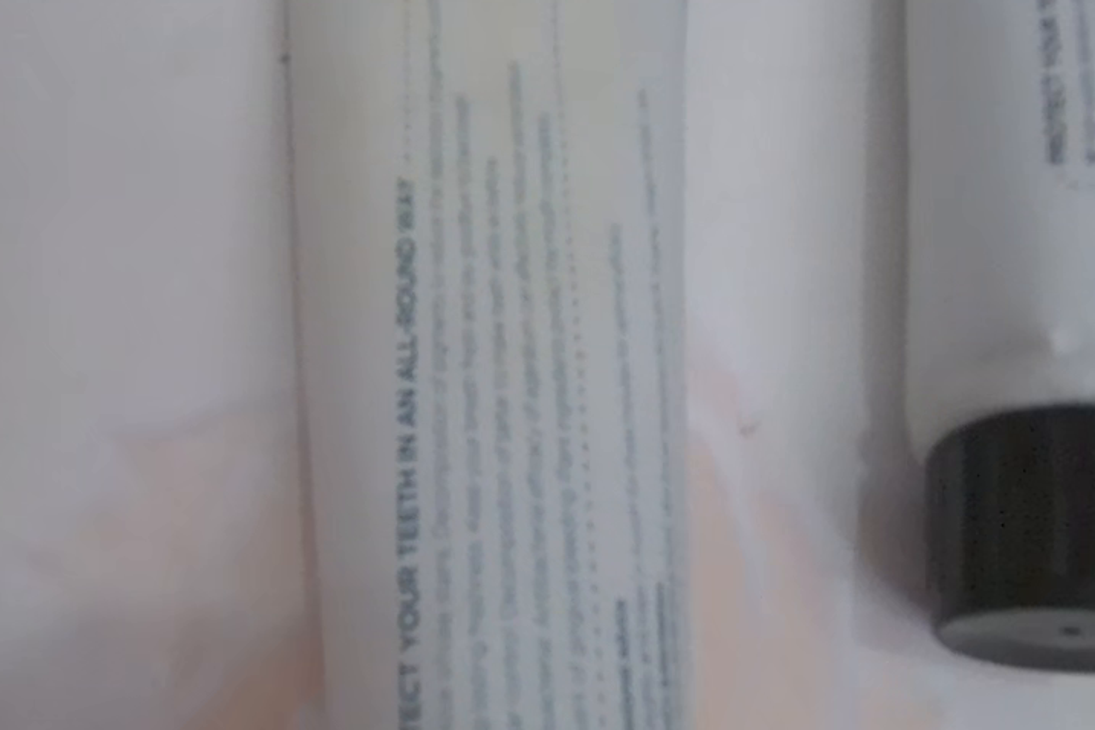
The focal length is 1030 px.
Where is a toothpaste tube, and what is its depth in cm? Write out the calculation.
Location: (494, 408)
Edge pixels: (315, 562), (684, 555)
Size in the image = √((684 − 315)² + (562 − 555)²) = 369 px
Actual size ≈ 3.8 cm
Distance = focal length × actual size ÷ size in the image = 1030 × 3.8 ÷ 369 = 10.6 cm
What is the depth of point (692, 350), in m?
0.111
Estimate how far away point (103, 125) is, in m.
0.105
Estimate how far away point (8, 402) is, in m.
0.099
